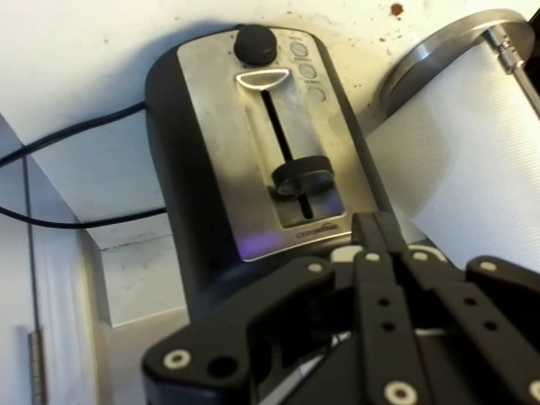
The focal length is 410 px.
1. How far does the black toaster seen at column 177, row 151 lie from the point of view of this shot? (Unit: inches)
About 10.5 in.
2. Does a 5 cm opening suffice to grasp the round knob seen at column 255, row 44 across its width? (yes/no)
Yes.
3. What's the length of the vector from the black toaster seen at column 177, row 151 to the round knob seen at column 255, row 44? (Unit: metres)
About 0.086 m.
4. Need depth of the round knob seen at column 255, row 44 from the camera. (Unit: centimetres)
About 26.9 cm.
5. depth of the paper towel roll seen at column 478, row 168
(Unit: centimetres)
About 38.0 cm.
